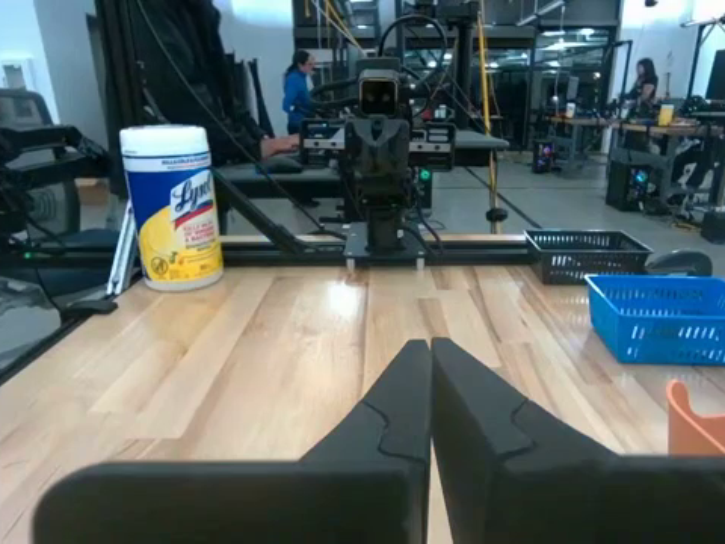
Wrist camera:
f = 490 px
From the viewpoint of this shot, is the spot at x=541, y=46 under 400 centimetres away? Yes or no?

no

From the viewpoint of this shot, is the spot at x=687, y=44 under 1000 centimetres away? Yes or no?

yes

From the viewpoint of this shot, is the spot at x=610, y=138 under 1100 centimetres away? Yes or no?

yes

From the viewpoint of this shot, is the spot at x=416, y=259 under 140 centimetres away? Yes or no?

yes

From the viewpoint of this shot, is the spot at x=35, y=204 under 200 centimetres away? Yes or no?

yes

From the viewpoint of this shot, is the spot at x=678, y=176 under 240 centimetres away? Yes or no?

no

